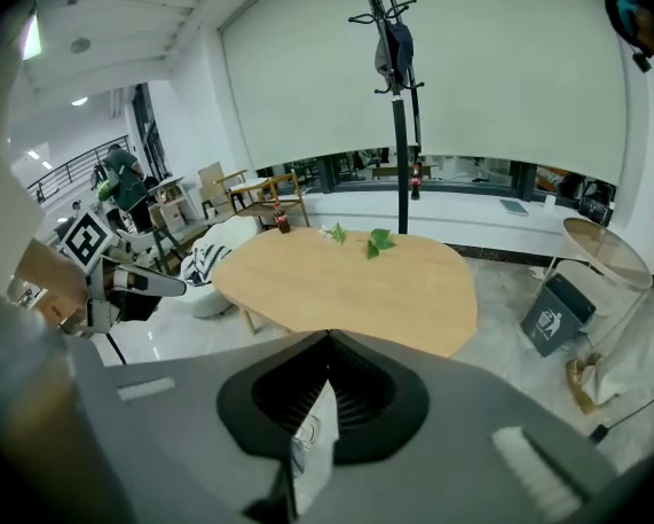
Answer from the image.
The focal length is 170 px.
The image puts the point at (x=474, y=248) at a depth of 0.981 m.
Measured point to point, the point at (x=474, y=248) and the point at (x=391, y=194) are 0.736 m apart.
The point at (x=330, y=139) sits 1.178 m from the camera.
The estimated depth of the point at (x=309, y=150) from the camera is 1.321 m.
The point at (x=330, y=139) and the point at (x=458, y=336) are 1.445 m apart.
